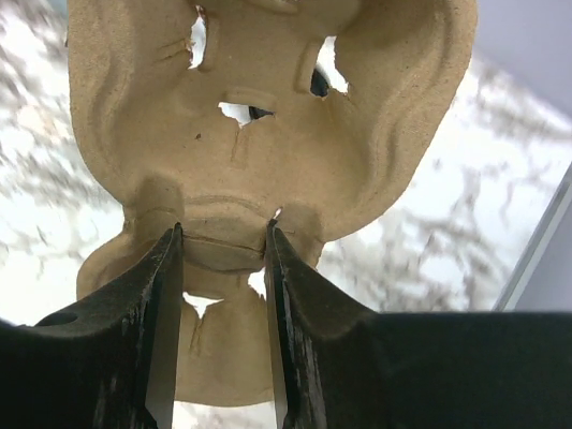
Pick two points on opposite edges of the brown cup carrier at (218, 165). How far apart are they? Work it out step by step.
True size ~ 10.0 cm
Edges: (88, 165), (416, 165)
Size in the image = 416 - 88 = 328 px
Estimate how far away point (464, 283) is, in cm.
49.2
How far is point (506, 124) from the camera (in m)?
0.542
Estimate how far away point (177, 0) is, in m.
0.127
